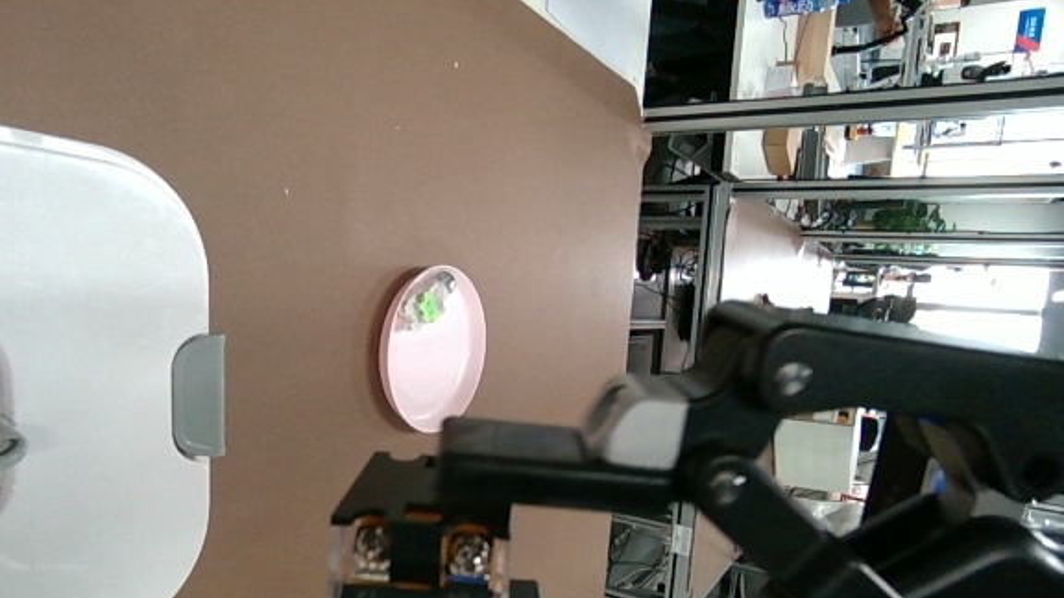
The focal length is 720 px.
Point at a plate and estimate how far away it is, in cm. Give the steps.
Pixel: (433, 325)
Endpoints: (432, 268), (432, 430)
Span in the image = 430 - 268 = 162 px
Actual span ≈ 18.1 cm
Distance from the camera = focal length × actual span / span in the image = 720 × 18.1 / 162 = 80.4 cm
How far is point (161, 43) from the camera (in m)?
0.490
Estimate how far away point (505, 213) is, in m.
0.907
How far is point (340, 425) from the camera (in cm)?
68.8
